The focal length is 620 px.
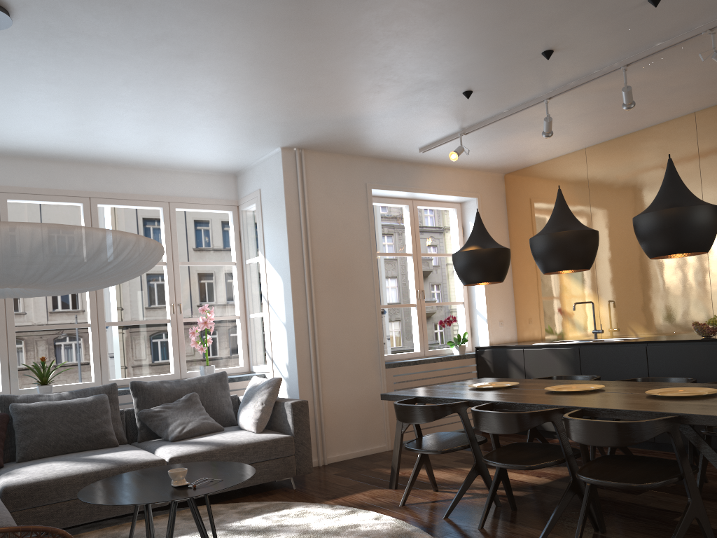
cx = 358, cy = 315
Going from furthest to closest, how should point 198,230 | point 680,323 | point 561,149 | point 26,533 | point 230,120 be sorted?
point 198,230, point 561,149, point 680,323, point 230,120, point 26,533

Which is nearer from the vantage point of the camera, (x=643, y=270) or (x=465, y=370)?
(x=643, y=270)

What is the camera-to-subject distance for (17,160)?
199 inches

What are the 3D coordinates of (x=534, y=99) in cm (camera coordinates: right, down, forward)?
(133, -163, 467)

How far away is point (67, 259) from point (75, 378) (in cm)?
5635

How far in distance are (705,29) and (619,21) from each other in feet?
1.87

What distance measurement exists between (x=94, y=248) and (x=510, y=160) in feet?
16.0

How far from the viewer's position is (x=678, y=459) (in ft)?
8.89

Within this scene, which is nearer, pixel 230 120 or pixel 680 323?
pixel 230 120

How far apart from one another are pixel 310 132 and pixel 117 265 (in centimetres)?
272

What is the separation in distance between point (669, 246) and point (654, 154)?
9.50ft

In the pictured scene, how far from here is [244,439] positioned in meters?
4.50

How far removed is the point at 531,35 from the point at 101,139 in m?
3.26

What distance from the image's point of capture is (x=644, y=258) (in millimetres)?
5708

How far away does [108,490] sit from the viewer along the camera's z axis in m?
2.98

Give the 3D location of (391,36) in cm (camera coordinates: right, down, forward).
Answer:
(18, -158, 350)

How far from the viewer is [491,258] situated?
13.8 ft

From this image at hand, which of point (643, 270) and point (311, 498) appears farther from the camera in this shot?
point (643, 270)

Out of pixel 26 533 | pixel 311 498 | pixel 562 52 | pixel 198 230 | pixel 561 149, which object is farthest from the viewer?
pixel 198 230

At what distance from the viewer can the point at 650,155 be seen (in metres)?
5.61

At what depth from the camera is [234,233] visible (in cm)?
612

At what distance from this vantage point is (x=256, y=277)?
31.3 meters

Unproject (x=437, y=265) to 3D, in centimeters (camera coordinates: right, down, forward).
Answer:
(797, -506, 6213)
